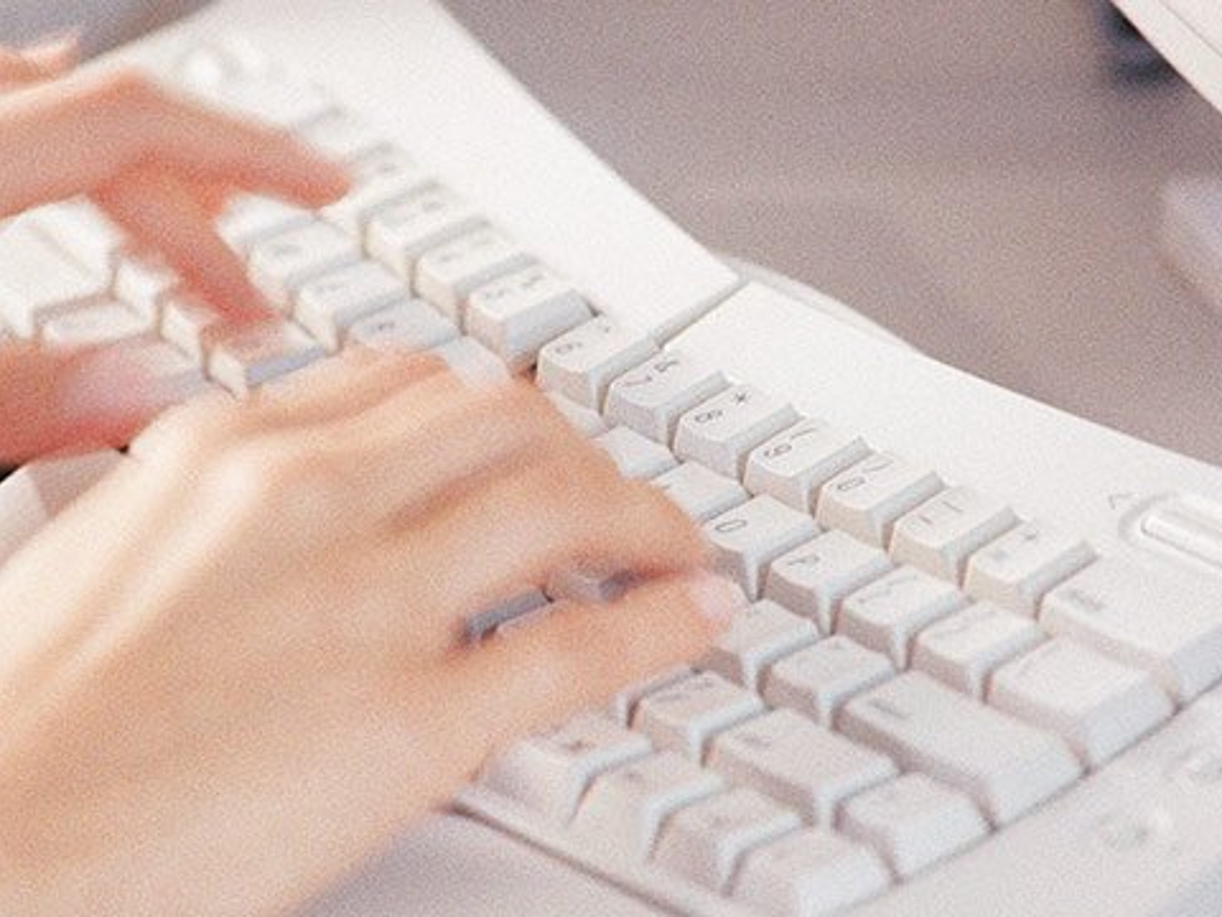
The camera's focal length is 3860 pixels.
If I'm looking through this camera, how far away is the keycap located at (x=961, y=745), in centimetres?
64.7 cm
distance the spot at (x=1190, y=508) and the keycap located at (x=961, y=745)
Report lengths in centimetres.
8.0 cm
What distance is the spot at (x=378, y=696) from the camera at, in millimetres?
644 mm
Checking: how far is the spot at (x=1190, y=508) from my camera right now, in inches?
27.5 in
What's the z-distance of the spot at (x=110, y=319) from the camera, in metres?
0.789 m
